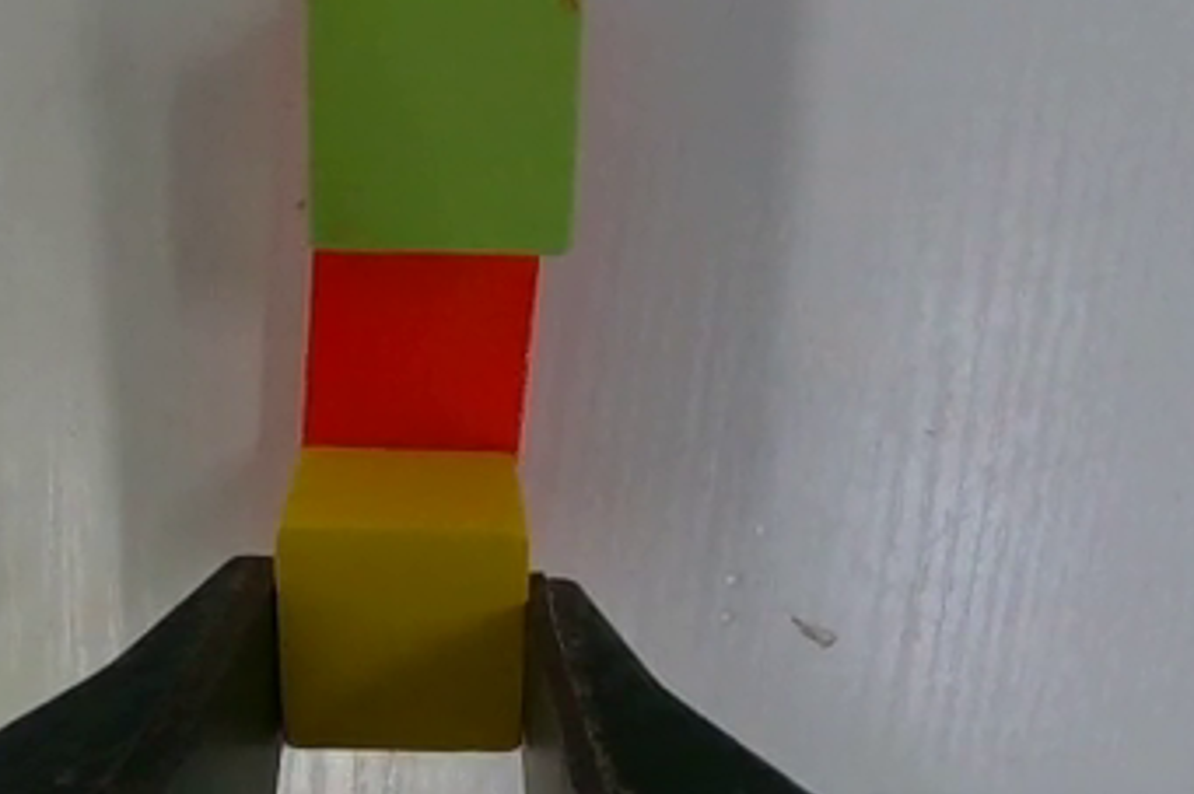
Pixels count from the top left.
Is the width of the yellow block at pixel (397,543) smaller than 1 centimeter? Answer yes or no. no
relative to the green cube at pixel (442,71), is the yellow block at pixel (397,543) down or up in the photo down
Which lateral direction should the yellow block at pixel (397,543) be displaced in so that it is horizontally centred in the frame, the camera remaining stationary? right
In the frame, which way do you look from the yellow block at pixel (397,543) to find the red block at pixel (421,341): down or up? up
